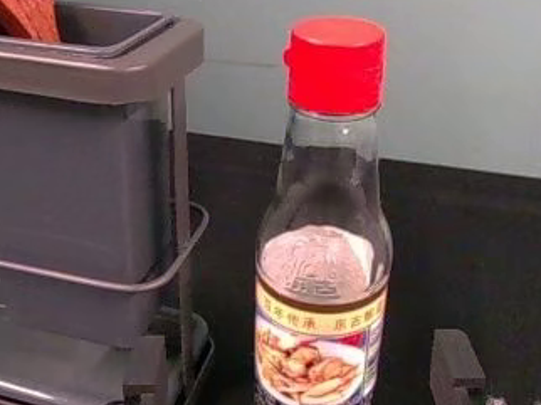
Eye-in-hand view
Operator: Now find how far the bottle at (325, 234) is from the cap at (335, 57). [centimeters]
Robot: 6.1 cm.
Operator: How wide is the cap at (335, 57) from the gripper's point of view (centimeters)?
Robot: 2.9 cm.
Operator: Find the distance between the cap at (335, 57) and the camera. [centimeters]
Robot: 19.0 cm.
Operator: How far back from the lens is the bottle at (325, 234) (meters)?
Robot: 0.216 m.
